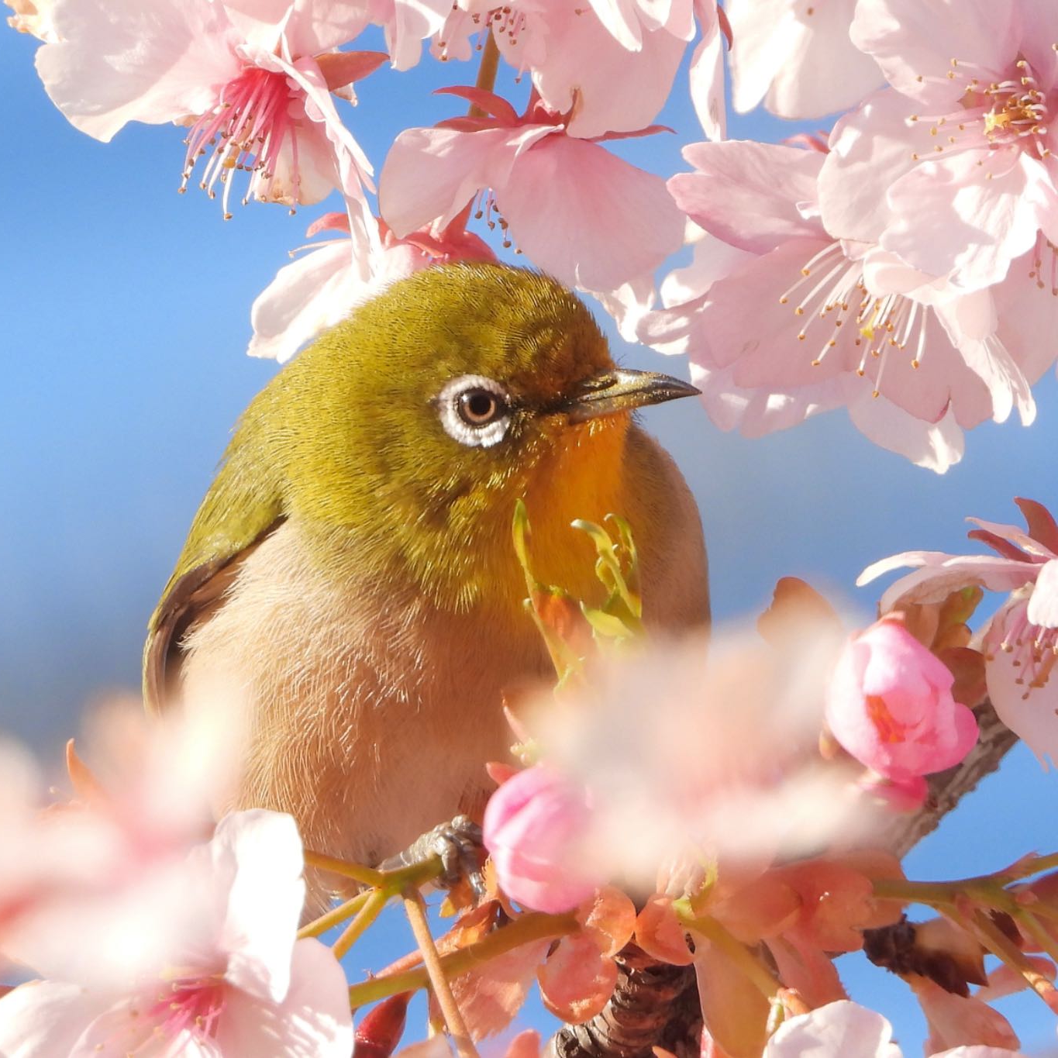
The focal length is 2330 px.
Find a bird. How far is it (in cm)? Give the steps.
Location: (411, 553)
Endpoints: (225, 809), (577, 300)
Size in the image = √((577 - 225)² + (809 - 300)²) = 619 px
Real size ≈ 5.3 cm
Depth = focal length × real size / size in the image = 2330 × 5.3 / 619 = 19.9 cm
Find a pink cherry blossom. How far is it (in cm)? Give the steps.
Location: (821, 316)
Endpoints: (670, 189), (1028, 418)
Size in the image = √((1028 - 670)² + (418 - 189)²) = 425 px
Real size ≈ 2.9 cm
Depth = focal length × real size / size in the image = 2330 × 2.9 / 425 = 15.9 cm
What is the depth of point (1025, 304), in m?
0.149
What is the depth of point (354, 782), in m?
0.198
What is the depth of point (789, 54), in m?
0.145
